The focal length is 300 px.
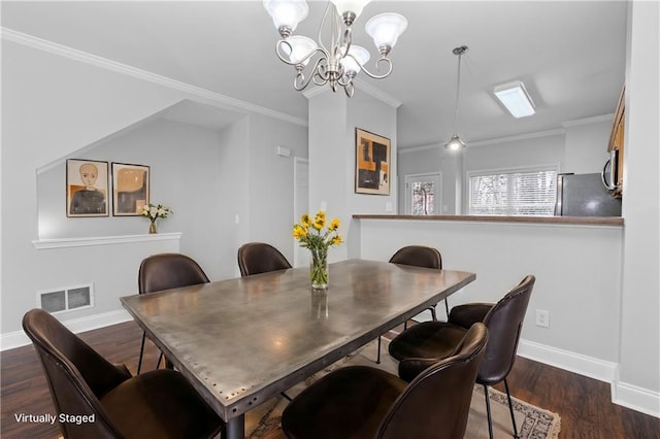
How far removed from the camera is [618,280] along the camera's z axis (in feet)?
6.66

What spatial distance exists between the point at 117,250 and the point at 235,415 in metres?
3.22

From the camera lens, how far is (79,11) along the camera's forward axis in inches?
87.0

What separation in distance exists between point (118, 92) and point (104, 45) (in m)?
0.45

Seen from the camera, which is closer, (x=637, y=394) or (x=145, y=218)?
(x=637, y=394)

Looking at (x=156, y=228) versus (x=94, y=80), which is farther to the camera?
(x=156, y=228)

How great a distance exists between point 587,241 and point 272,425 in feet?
7.89

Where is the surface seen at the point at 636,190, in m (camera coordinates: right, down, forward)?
(1.81, -0.17, 1.77)

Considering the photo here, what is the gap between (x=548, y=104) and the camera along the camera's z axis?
160 inches

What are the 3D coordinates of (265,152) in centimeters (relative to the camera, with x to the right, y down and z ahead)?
(-93, -98, 432)

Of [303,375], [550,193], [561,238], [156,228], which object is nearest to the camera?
[303,375]

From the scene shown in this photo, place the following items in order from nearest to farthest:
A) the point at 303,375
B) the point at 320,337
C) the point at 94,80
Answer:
the point at 303,375 → the point at 320,337 → the point at 94,80

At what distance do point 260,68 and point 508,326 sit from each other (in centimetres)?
304

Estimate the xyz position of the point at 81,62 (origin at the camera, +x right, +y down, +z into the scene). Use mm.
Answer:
(-2309, -1464, 2787)

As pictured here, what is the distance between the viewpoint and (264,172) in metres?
4.30

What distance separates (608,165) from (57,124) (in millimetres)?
5313

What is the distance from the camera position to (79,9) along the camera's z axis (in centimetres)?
219

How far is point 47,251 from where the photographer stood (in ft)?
9.02

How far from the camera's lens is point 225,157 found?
4.61 metres

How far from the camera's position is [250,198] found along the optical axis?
414 centimetres

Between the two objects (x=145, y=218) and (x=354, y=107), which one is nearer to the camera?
(x=354, y=107)

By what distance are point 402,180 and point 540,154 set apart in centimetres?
265

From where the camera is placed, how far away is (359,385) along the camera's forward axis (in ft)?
3.84
